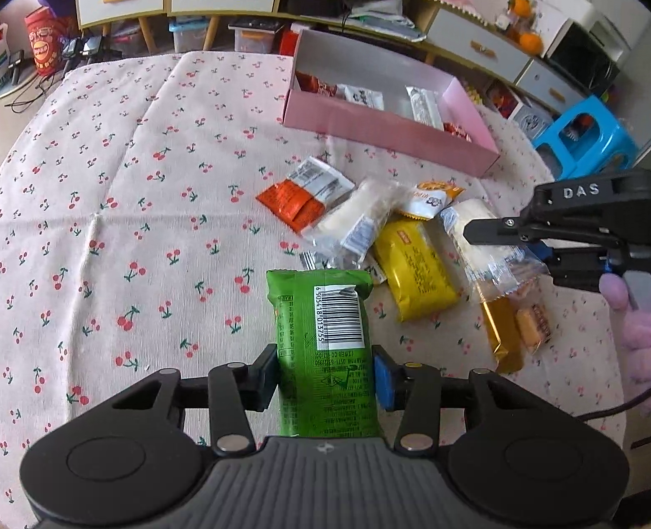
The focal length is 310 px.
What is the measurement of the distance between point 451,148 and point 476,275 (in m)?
0.180

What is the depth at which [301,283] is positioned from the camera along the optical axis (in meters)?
0.141

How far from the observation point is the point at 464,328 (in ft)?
0.768

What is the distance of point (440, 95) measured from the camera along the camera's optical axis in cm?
42.8

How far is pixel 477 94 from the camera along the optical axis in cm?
117.3

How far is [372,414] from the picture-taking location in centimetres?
11.8

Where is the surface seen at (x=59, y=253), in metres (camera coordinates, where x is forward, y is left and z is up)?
(0.179, 0.209, 0.012)

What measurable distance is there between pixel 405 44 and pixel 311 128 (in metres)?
0.974

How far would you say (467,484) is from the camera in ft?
0.142

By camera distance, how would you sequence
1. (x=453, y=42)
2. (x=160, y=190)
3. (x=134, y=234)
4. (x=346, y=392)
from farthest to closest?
(x=453, y=42), (x=160, y=190), (x=134, y=234), (x=346, y=392)

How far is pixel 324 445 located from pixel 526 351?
26.4 centimetres

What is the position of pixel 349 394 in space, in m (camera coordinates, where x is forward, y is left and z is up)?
(0.120, -0.010, -0.053)

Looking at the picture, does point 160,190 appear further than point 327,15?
No

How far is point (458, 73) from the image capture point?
1.203m

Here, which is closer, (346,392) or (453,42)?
(346,392)

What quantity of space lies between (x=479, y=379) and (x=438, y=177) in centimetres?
28.0

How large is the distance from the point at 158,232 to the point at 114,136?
14.3cm

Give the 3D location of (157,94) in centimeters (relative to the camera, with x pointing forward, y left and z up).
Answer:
(28.2, 19.2, 19.9)

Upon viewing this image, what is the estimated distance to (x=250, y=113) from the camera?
0.955 feet

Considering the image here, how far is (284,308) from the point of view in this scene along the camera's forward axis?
13.8cm

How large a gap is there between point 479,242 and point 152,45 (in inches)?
51.01

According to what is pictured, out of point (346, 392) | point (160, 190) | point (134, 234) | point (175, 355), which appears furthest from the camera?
point (160, 190)

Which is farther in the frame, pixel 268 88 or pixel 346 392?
pixel 268 88
